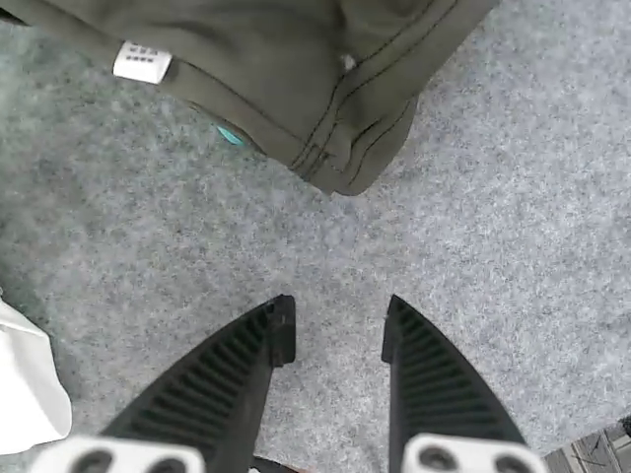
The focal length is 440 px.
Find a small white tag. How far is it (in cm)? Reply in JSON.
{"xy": [139, 63], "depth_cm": 13.8}
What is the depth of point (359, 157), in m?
0.169
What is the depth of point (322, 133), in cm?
15.2
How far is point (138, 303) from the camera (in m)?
0.209
